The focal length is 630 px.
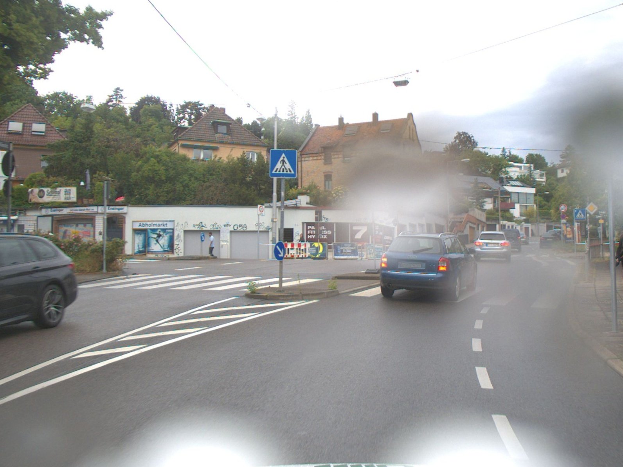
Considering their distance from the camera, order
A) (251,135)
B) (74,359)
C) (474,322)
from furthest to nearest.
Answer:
(251,135)
(474,322)
(74,359)

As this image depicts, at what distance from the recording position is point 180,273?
21239mm

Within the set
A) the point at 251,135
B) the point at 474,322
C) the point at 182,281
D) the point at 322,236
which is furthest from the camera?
the point at 251,135

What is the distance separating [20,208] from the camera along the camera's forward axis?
4453 cm

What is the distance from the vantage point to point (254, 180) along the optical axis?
49258 millimetres

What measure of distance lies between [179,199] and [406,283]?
36856 millimetres

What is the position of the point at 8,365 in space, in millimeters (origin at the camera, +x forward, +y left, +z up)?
(7219, 3405, -1412)

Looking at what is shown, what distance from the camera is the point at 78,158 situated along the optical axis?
48.9 meters

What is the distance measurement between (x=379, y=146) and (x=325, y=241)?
28.3 meters

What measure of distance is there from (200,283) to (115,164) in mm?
33001

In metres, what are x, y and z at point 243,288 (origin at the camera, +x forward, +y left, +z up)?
(15.90, 1.70, -1.32)

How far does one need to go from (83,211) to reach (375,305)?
3415 centimetres

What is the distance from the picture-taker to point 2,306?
29.9ft

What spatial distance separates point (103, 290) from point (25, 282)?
716 cm

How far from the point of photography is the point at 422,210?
59.0m

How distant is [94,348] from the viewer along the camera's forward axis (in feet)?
26.9

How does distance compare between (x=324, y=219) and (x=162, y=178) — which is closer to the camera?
(x=324, y=219)

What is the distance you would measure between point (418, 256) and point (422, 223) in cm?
4543

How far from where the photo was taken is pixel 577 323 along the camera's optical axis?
10533mm

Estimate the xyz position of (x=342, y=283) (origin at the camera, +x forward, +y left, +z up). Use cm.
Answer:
(1700, -83, -128)

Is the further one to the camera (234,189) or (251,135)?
(251,135)

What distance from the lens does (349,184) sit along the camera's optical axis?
70.5 metres
